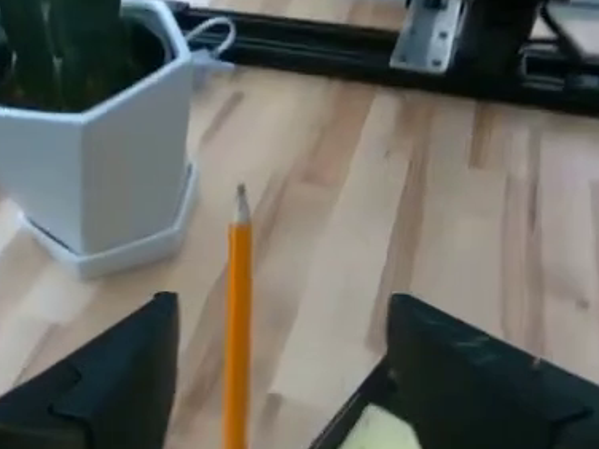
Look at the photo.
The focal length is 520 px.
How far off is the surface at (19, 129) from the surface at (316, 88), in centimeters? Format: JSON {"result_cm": 30.6}
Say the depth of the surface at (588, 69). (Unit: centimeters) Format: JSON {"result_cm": 48.2}
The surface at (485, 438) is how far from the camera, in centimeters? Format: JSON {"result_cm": 7.5}
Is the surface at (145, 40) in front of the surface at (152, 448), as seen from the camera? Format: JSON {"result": false}
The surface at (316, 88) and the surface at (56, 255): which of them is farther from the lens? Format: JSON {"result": "surface at (316, 88)"}
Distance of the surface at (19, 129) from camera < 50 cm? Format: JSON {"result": true}
